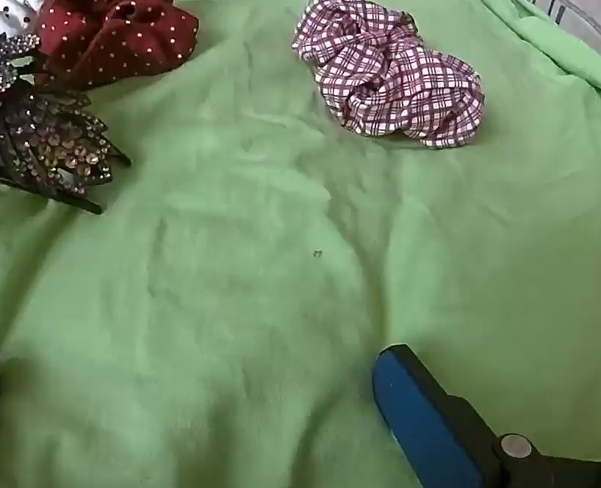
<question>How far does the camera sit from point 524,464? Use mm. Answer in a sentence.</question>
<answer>Point 524,464 is at a depth of 69 millimeters.</answer>
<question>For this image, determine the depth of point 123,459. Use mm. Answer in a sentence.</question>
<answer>Point 123,459 appears at a camera distance of 84 millimeters.</answer>
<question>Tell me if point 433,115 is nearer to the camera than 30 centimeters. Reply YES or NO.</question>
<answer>YES.</answer>
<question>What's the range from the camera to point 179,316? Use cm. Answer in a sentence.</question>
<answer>In this image, the depth of point 179,316 is roughly 11.6 centimeters.</answer>
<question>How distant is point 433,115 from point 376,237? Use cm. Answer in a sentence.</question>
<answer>The actual distance between point 376,237 and point 433,115 is close to 6.4 centimeters.</answer>
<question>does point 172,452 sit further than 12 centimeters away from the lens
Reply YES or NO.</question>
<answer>NO.</answer>
